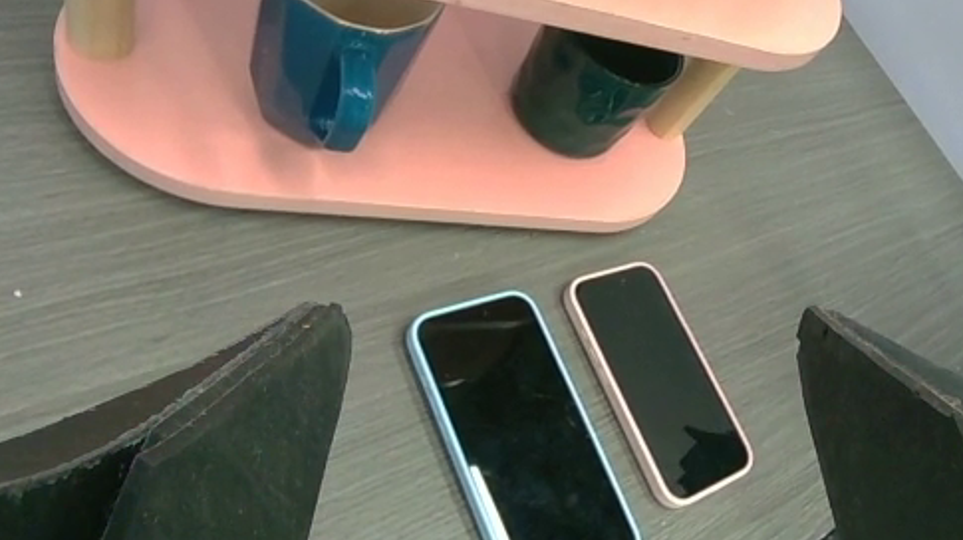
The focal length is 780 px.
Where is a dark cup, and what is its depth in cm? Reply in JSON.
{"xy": [580, 88], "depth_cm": 46.3}
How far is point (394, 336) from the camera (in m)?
0.424
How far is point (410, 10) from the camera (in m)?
0.358
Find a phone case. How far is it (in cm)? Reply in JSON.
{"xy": [483, 511], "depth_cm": 38.8}
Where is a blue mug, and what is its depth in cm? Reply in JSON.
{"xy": [338, 42], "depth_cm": 34.4}
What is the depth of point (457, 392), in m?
0.413
